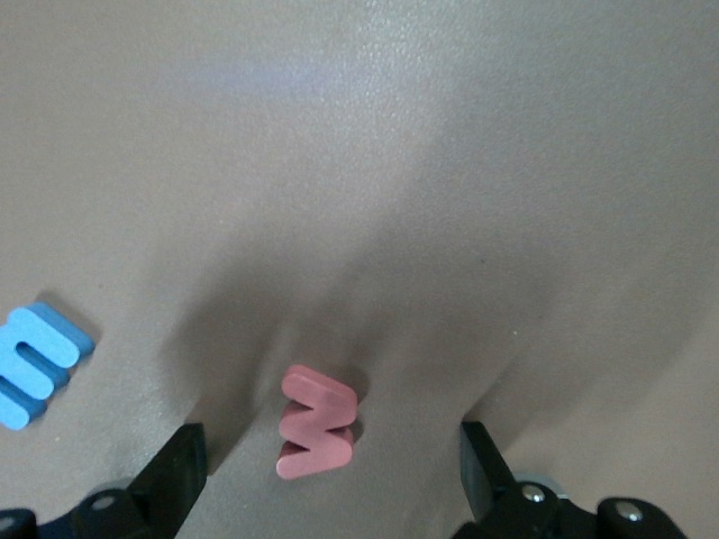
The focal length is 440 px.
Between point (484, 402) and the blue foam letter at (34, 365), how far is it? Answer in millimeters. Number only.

143

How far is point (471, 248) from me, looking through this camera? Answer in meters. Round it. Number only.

0.13

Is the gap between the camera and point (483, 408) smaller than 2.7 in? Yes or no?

no

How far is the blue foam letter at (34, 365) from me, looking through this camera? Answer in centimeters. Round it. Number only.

13

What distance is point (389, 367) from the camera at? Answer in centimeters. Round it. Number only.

14

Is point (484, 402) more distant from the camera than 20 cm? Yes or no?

no

